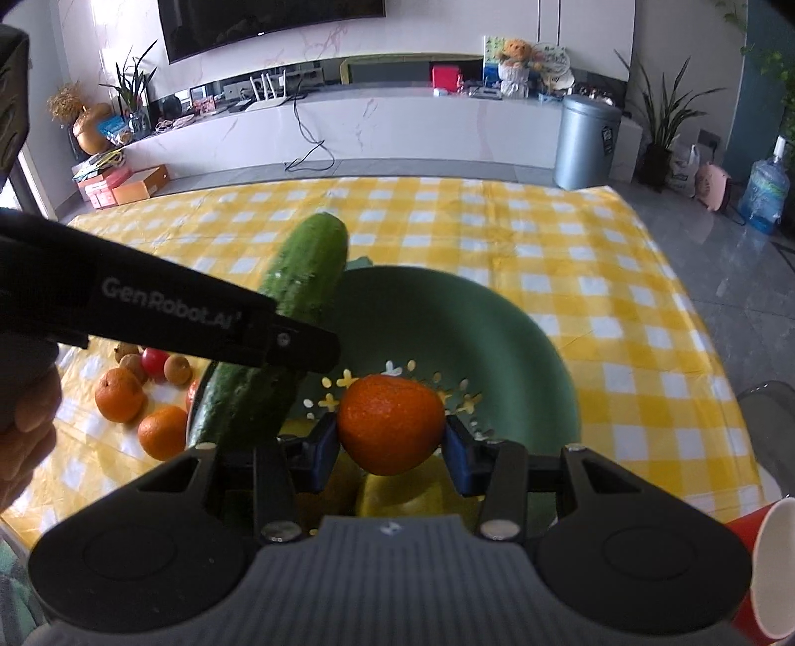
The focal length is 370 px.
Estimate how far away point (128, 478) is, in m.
0.220
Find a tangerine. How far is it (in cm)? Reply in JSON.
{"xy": [391, 423], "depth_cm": 12.2}
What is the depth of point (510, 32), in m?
1.233
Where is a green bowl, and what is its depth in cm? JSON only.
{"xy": [522, 348], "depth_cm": 20.7}
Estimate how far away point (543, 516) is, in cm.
12.1
